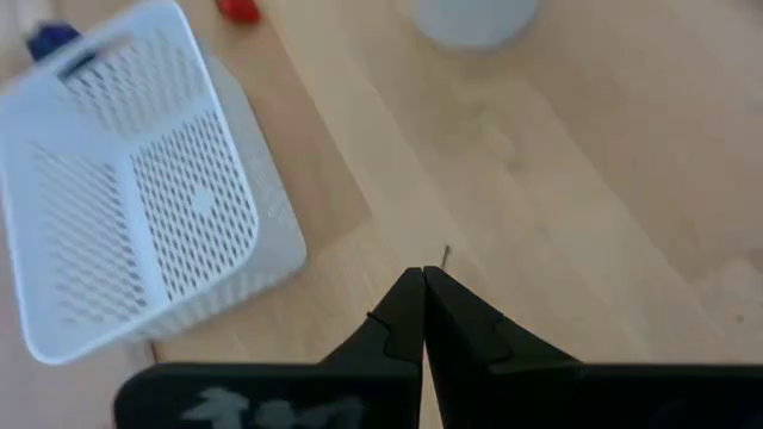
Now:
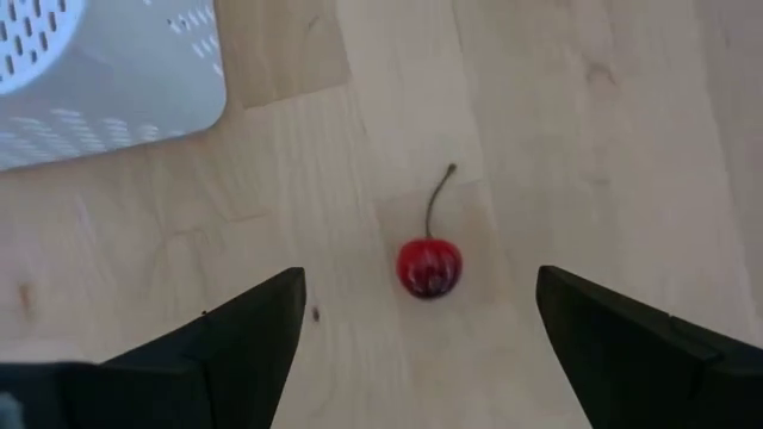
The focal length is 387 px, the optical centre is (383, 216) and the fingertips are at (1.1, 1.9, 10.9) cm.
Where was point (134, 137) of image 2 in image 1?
[264, 284]
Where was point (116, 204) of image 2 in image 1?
[257, 331]
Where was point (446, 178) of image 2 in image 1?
[446, 254]
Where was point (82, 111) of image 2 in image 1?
[249, 272]
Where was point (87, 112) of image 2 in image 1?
[251, 272]
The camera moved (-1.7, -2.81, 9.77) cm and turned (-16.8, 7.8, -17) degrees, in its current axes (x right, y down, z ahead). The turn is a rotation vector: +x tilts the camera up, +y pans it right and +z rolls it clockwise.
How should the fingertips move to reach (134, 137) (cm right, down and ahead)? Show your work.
Same point in image 1: (264, 284)
Lens distortion: small
Corrected for the turn = (264, 284) rotated by (16.8, -7.8, 17) degrees = (204, 123)
Disparity in x = 204 - 134 = 70 px
Pixels from centre = 204 - 383 = -179 px
Depth = (focal length · move right - pixels from centre · move ahead) / disparity = (387 · (-1.7) - (-179) · 9.77) / 70 = (-657.9 - (-1748.83)) / 70 = 1090.93 / 70 = 15.6 cm
Right of the camera ≈ -10.2 cm
Down from the camera ≈ -3.2 cm
From the fingertips = (right, down, depth) - fingertips = (-10.2, -3.2, 15.6) - (1.1, 1.9, 10.9) = (-11.3, -5.1, 4.7) cm
Between the fingers? no
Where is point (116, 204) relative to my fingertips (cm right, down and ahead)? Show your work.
Same point in image 1: (257, 331)
Lens distortion: small
Corrected for the turn = (257, 331) rotated by (16.8, -7.8, 17) degrees = (188, 168)
Disparity in x = 188 - 116 = 72 px
Pixels from centre = 188 - 383 = -195 px
Depth = (focal length · move right - pixels from centre · move ahead) / disparity = (387 · (-1.7) - (-195) · 9.77) / 72 = (-657.9 - (-1905.15)) / 72 = 1247.25 / 72 = 17.3 cm
Right of the camera ≈ -12.1 cm
Down from the camera ≈ -0.6 cm
From the fingertips = (right, down, depth) - fingertips = (-12.1, -0.6, 17.3) - (1.1, 1.9, 10.9) = (-13.2, -2.5, 6.4) cm
Between the fingers? no
